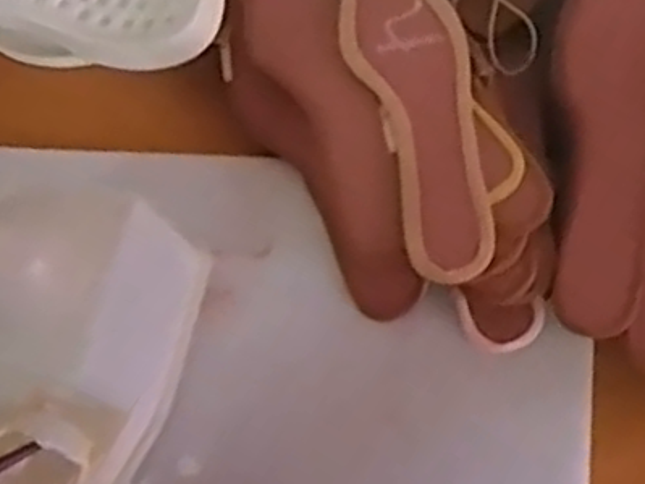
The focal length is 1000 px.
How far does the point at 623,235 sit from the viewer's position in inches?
23.52

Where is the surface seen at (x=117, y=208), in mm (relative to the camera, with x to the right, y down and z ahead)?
(-114, -19, 588)

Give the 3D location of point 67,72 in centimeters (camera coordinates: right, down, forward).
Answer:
(-18.1, -12.3, 75.8)

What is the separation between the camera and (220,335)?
66.3 cm

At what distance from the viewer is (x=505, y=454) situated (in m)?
0.597

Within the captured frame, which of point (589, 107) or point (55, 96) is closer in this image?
point (589, 107)

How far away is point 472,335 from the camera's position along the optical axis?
62.3 cm

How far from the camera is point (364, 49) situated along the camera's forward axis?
66.7 cm

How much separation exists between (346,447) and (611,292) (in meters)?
0.190

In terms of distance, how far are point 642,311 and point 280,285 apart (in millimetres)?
234

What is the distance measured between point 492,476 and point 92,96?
0.397 m

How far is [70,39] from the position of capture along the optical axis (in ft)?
2.445

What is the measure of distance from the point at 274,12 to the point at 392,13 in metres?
0.087

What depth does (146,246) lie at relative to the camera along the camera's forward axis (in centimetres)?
60.6

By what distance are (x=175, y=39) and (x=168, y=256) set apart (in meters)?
0.164

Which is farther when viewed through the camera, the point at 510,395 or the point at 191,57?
the point at 191,57

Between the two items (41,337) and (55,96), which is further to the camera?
(55,96)

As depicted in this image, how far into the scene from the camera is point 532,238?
60.6 centimetres

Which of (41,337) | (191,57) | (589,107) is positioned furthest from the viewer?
(191,57)

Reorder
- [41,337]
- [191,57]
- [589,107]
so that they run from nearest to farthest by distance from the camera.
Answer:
[41,337] < [589,107] < [191,57]

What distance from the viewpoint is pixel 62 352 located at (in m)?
0.566

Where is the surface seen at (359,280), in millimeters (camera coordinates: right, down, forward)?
(24, 25, 646)

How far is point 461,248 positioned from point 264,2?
0.241 meters
